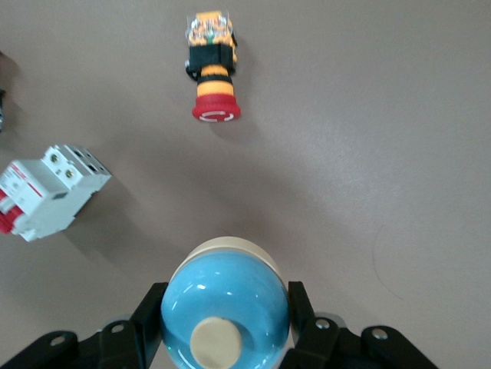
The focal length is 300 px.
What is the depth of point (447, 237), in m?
0.237
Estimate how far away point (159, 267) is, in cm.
27.3
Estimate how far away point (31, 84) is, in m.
0.273
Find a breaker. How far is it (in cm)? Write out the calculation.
Location: (44, 191)
Edges: (5, 233), (80, 147)
Apparent span = √((80 - 5)² + (233 - 147)²) = 114 px
True span ≈ 8.7 cm
Distance = focal length · true span / apparent span = 300 · 8.7 / 114 = 22.9 cm
